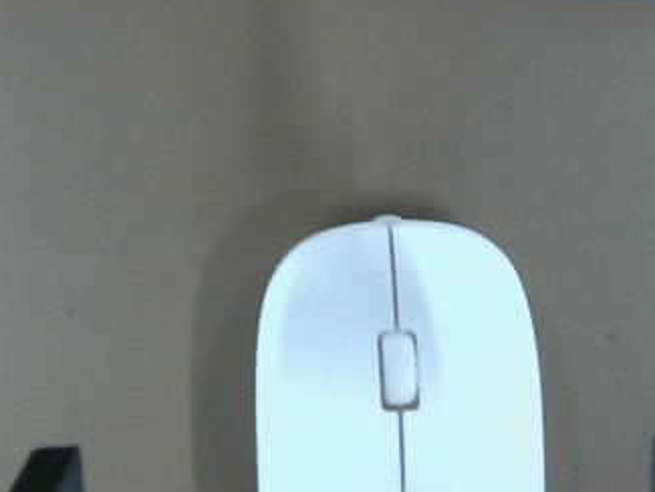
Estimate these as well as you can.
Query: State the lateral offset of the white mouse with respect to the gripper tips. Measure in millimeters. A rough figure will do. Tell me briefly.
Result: About 9 mm to the right, I think.
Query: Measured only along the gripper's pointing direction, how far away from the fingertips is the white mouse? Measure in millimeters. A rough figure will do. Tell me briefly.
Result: Roughly 26 mm.
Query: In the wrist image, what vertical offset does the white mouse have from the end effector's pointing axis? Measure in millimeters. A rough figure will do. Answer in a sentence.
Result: Go 9 mm up.
